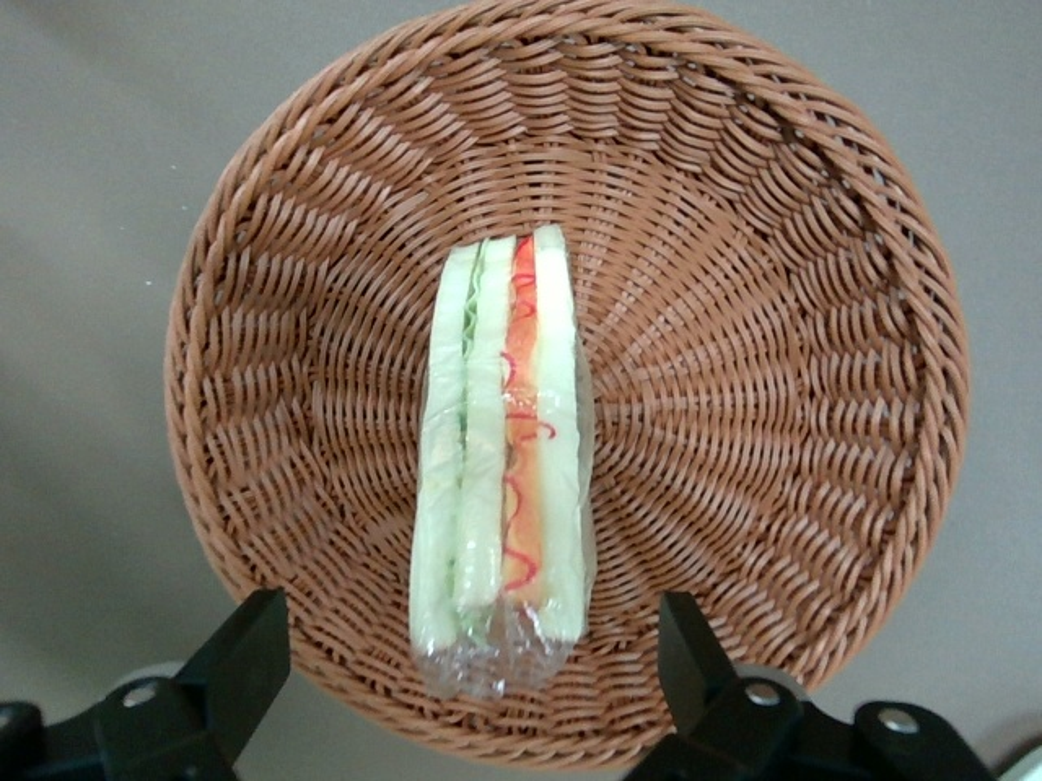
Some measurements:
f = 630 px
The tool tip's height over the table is 131 millimeters.
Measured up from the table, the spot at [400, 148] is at 26 millimeters.
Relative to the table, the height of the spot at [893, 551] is 59 millimeters.
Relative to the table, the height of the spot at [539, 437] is 93 millimeters.
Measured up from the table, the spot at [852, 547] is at 45 millimeters.
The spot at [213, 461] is 47 millimeters above the table.
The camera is 279 millimeters above the table.
